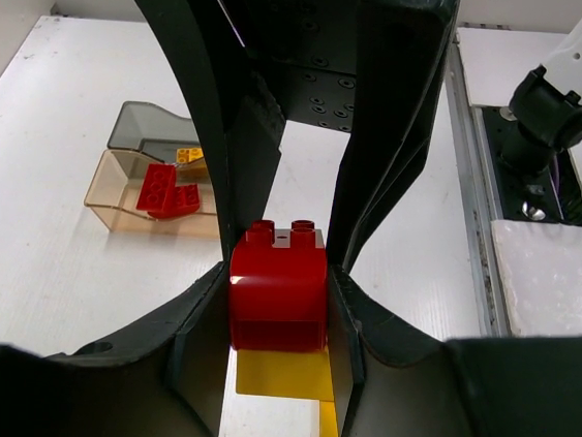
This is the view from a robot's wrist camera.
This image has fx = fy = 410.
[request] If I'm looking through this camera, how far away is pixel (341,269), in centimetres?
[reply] 13.4 centimeters
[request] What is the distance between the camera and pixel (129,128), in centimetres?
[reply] 52.6 centimeters
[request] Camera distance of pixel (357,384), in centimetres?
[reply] 7.1 centimeters
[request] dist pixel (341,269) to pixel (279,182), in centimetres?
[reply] 40.7 centimeters
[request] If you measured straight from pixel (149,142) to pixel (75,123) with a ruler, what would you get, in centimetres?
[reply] 11.5 centimeters
